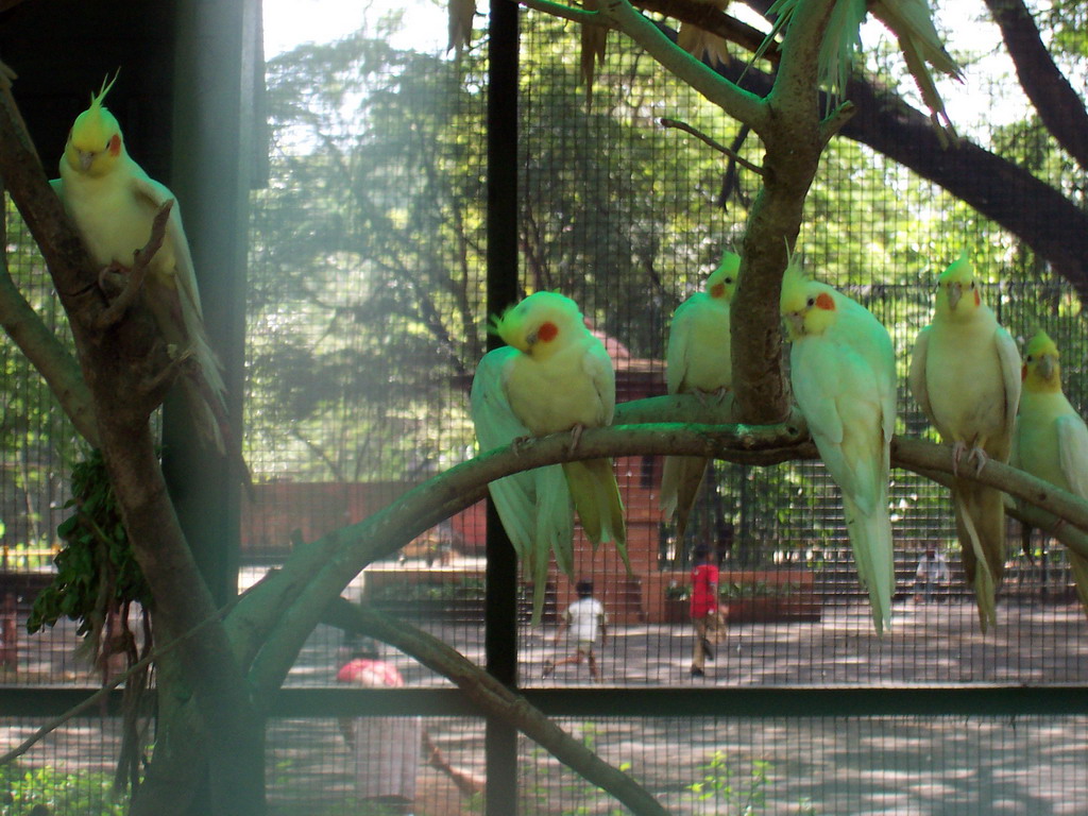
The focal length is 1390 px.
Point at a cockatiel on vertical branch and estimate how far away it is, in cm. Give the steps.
Pixel: (125, 230)
Edge pixels: (80, 116), (223, 452)
Size in pixels = √((223 − 80)² + (452 − 116)²) = 365 px
Physical size ≈ 28.0 cm
Depth = focal length × physical size / size in pixels = 1390 × 28.0 / 365 = 106.6 cm
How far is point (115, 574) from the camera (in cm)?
113.5
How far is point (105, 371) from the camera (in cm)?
93.2
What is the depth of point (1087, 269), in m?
1.326
